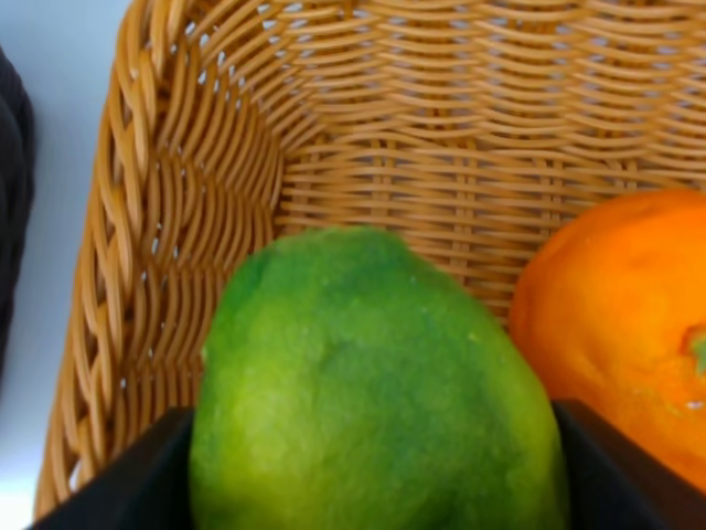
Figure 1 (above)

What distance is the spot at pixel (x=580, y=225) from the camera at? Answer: 16 cm
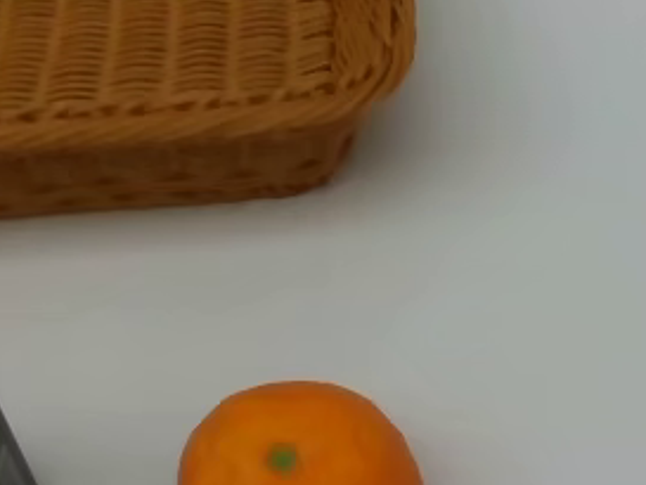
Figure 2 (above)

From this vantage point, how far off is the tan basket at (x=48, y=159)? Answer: 53 cm
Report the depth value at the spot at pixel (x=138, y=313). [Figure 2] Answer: 53 cm
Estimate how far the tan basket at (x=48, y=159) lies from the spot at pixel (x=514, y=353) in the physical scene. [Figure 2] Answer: 18 cm
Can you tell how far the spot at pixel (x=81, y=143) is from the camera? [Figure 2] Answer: 50 cm
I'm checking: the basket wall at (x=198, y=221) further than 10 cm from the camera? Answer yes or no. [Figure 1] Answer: yes
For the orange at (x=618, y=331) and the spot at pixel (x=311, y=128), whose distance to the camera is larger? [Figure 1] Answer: the spot at pixel (x=311, y=128)
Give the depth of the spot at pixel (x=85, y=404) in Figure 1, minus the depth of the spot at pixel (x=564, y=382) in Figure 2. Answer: -33 cm
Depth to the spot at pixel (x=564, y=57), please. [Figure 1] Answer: 18 cm
